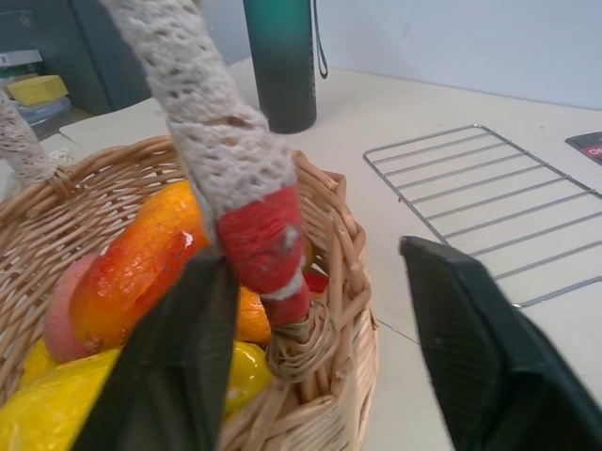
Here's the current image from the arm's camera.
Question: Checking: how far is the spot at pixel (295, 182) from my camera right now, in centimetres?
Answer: 7.7

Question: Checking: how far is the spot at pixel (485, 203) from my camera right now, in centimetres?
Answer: 32.6

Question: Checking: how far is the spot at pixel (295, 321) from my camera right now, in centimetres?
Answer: 8.8

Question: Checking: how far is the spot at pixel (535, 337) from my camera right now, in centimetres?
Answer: 6.1

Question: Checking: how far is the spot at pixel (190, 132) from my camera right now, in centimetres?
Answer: 6.9

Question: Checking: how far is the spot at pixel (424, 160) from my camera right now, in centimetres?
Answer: 40.0

